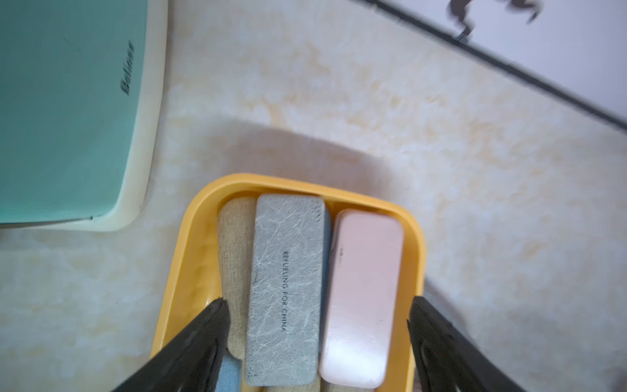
Operator: The point at (x=251, y=37) — depth? Report lengths in metres.
Robot: 0.266 meters
Operator: Need depth of the point at (x=551, y=142) from the camera. Report lengths in metres.
Robot: 0.382 meters
Operator: Estimate the camera's range to the point at (x=543, y=127). Report lengths in metres.
Robot: 0.380 meters
Operator: Work out how far the point at (x=78, y=63) is from the camera's viewpoint. Report lengths in metres.
Robot: 0.143 meters
